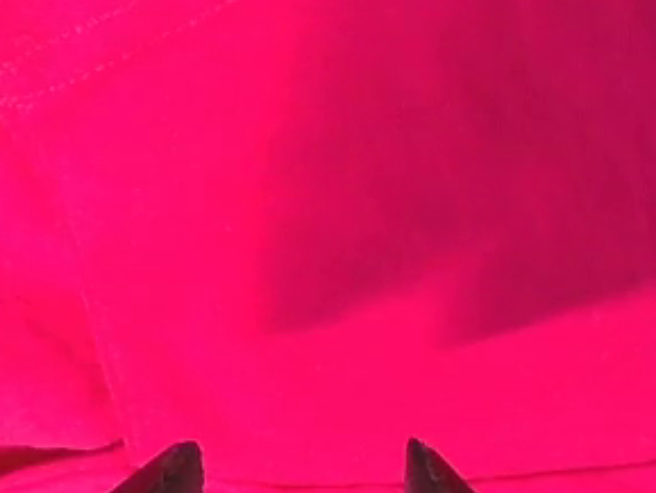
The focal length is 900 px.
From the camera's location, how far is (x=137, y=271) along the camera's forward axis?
0.171 m

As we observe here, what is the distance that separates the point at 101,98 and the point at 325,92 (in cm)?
3.9

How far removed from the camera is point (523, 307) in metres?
0.171

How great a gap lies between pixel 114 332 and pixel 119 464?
0.033 m

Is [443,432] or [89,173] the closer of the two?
[89,173]

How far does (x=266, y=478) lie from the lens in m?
0.195

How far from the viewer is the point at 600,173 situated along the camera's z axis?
6.24 inches

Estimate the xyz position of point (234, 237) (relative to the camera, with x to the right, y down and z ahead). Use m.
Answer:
(-0.017, -0.001, 0.166)

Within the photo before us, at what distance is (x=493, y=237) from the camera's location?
0.164 m

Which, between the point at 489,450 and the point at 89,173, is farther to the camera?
the point at 489,450

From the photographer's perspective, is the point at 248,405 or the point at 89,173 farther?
the point at 248,405

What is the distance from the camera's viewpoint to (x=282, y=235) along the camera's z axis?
165 mm

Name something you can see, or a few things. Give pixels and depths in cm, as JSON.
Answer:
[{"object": "shirt", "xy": [337, 203], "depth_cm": 16.2}]

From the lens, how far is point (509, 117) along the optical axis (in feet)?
0.507

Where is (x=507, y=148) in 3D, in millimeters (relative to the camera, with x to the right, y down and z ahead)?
(31, -17, 157)

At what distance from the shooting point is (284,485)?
0.641ft

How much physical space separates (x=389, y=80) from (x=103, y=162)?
5.2cm

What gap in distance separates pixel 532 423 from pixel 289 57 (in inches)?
3.54
